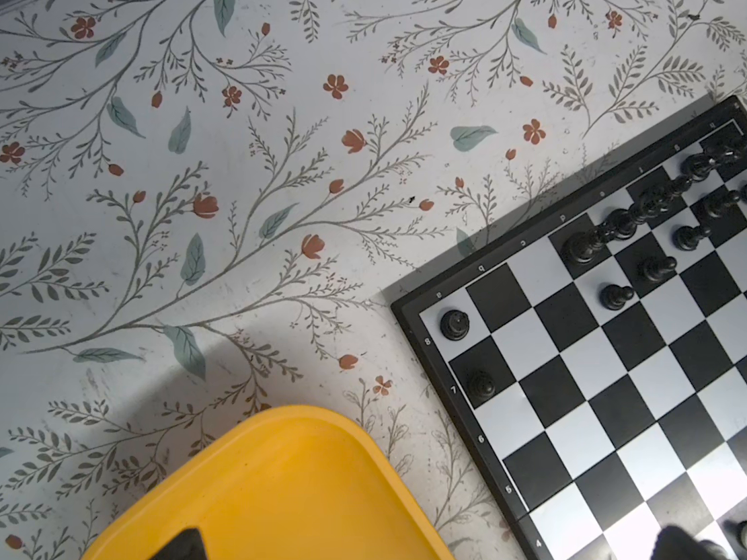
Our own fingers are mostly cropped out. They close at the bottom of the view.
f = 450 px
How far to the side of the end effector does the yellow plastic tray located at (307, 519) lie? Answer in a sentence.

That's 7.0 cm left.

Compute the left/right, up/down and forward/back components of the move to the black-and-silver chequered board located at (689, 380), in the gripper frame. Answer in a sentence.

It's 16.9 cm right, 8.7 cm down and 17.1 cm forward in the gripper's frame.

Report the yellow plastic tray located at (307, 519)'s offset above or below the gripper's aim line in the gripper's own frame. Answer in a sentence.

The TCP, moving up or down in gripper coordinates to center on the yellow plastic tray located at (307, 519), needs to go 14.8 cm down.

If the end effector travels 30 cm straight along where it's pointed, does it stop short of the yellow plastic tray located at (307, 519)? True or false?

false

